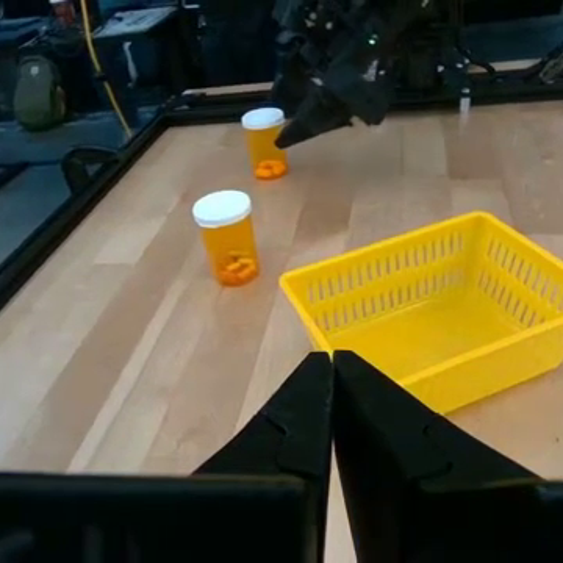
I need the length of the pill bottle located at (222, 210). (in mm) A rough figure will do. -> 74 mm.
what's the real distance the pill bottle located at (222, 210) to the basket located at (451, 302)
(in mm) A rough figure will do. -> 177 mm.
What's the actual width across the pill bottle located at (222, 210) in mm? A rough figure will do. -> 39 mm.
